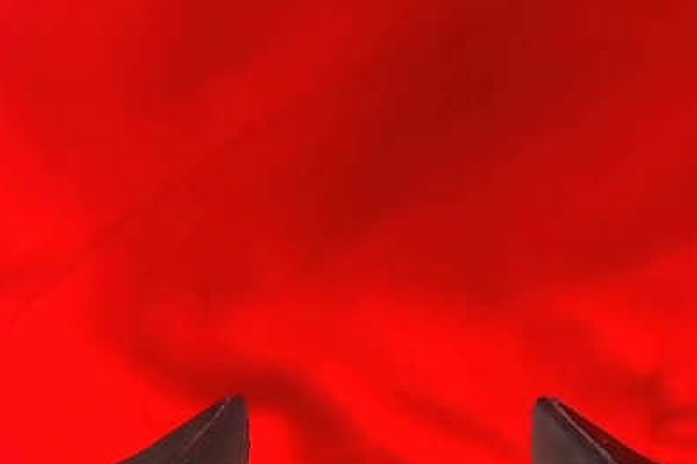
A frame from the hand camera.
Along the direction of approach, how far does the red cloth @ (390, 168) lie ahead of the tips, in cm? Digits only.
4.4

